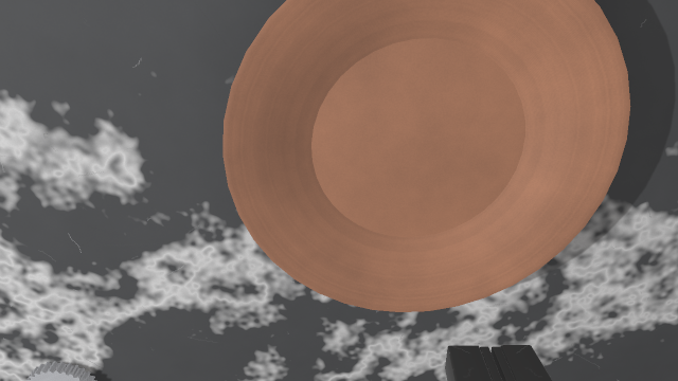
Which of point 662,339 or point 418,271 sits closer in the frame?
point 418,271

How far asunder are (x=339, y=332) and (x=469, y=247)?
0.115 m

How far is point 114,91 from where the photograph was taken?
0.773 feet

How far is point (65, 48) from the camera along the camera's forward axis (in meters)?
0.224

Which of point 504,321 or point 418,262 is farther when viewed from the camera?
point 504,321

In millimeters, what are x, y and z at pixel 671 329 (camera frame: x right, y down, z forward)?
(246, 103, 331)

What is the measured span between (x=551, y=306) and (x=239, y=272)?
0.219 metres

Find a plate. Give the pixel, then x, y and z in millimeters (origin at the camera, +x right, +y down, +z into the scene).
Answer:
(424,143), at (48, -26, 250)

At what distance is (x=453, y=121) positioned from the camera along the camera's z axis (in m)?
0.244

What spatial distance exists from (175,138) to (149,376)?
200mm

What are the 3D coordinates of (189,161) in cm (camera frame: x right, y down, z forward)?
(-8.6, -1.7, 25.6)

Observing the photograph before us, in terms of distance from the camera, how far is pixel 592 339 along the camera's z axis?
334 mm

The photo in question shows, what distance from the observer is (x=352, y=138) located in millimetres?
247

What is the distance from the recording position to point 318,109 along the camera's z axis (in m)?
0.239

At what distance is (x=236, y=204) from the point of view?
0.244 m

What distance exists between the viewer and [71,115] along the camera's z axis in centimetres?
24.1

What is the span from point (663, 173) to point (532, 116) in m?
0.097

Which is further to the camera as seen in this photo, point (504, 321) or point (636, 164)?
point (504, 321)
